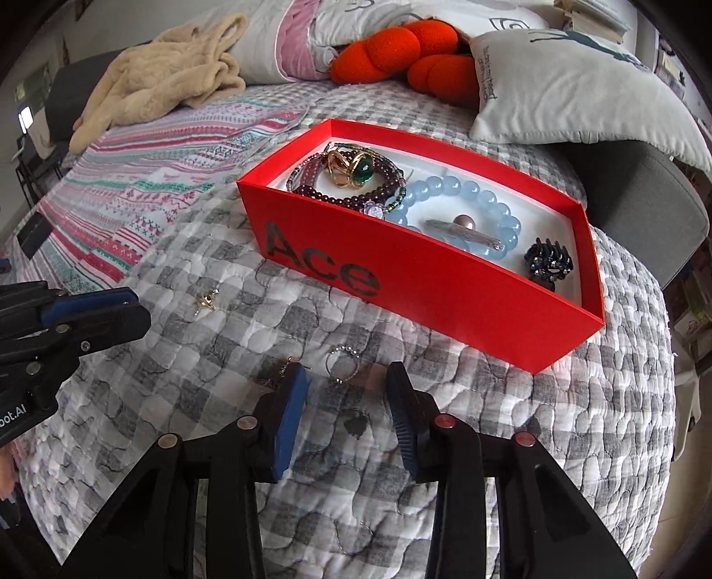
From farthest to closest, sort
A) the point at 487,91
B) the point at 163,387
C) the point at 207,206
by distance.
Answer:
the point at 487,91
the point at 207,206
the point at 163,387

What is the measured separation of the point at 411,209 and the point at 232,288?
4.37 inches

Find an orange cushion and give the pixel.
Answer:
(414, 49)

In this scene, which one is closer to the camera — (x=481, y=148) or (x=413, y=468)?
(x=413, y=468)

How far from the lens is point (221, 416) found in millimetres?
109

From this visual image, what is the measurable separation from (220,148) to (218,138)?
8.8 cm

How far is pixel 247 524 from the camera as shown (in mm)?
39

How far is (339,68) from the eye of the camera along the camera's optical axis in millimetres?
487

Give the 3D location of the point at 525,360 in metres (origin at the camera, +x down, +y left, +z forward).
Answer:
(0.031, -0.091, 0.116)

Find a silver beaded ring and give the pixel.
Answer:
(341, 366)

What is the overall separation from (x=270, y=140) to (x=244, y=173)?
102mm

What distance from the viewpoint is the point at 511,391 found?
115 mm

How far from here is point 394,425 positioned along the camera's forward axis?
0.363 ft

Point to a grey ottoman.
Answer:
(637, 196)

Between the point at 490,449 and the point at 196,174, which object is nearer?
the point at 490,449

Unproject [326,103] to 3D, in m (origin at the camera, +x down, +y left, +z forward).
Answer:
(-0.331, 0.036, 0.372)

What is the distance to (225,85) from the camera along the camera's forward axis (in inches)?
20.78

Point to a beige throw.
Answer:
(165, 76)

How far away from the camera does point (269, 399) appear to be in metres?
0.090

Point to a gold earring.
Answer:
[281,372]

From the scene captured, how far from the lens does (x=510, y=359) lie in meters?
0.122

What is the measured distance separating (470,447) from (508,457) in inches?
0.55
